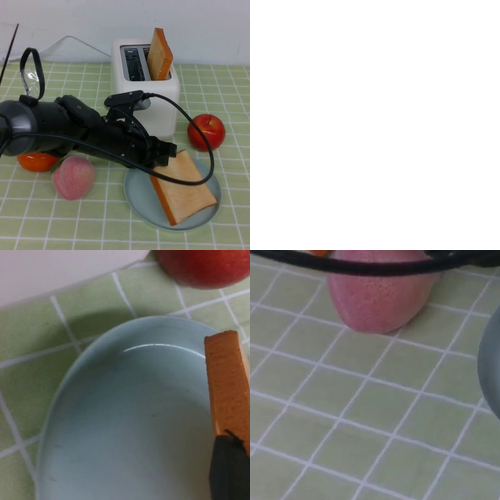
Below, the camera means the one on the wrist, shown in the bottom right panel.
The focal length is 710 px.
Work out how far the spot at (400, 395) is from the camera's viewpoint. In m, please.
About 0.526m.
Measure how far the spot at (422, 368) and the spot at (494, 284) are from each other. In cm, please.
That's roughly 9.3cm.
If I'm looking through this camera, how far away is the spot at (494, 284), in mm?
I'd say 560mm.
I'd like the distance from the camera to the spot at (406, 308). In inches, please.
It's about 21.2in away.
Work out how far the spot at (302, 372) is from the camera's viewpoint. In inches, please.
22.9in from the camera.
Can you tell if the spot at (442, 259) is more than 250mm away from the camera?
Yes.
